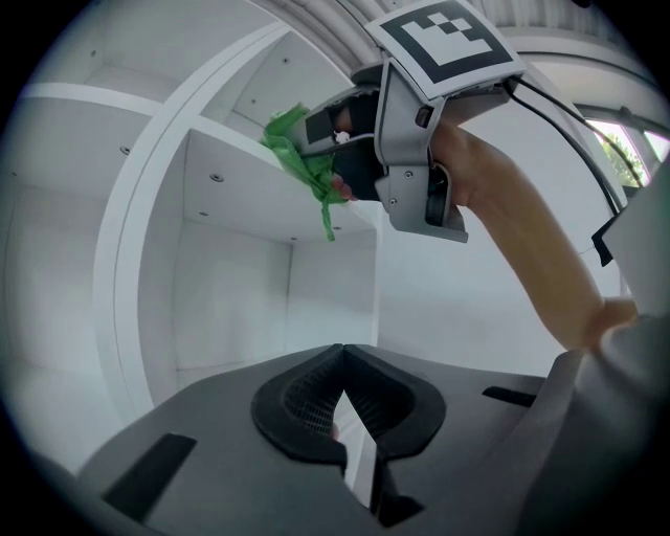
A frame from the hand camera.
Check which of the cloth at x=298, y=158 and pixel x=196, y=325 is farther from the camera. Pixel x=196, y=325
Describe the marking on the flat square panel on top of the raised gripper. It is a black and white blocky square marker, like a printed fiducial tag.
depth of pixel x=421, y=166 10.1 cm
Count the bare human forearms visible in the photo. One
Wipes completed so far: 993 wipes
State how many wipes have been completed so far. 993 wipes
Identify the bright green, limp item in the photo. It appears to be a piece of green cloth.
